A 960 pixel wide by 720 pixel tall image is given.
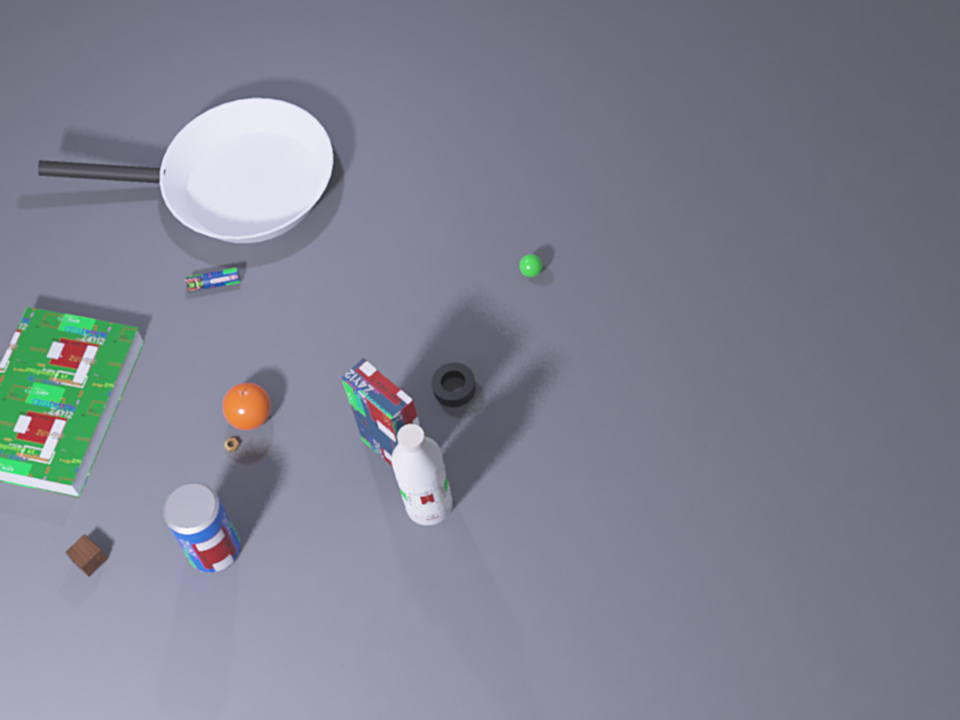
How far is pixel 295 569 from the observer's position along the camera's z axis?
6.559 ft

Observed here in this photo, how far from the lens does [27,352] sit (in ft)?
7.073

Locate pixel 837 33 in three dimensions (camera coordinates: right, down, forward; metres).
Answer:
(0.508, -0.464, 2.345)

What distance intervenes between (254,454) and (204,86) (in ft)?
2.034

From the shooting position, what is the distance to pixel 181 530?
1.906 metres

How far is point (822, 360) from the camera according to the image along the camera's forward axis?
81.82 inches

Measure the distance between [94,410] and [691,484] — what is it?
0.759 m

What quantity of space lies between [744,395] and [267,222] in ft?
2.277

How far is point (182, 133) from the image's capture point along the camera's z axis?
2.307m

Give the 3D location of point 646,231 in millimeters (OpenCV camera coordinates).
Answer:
(222, -172, 2203)

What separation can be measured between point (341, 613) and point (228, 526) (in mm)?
170

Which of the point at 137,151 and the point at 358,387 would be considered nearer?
the point at 358,387

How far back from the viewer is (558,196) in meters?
2.246

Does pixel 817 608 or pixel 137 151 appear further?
pixel 137 151

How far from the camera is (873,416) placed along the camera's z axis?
2.032 metres

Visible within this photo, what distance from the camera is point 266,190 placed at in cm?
229.2

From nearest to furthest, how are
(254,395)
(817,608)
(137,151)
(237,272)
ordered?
(817,608), (254,395), (237,272), (137,151)
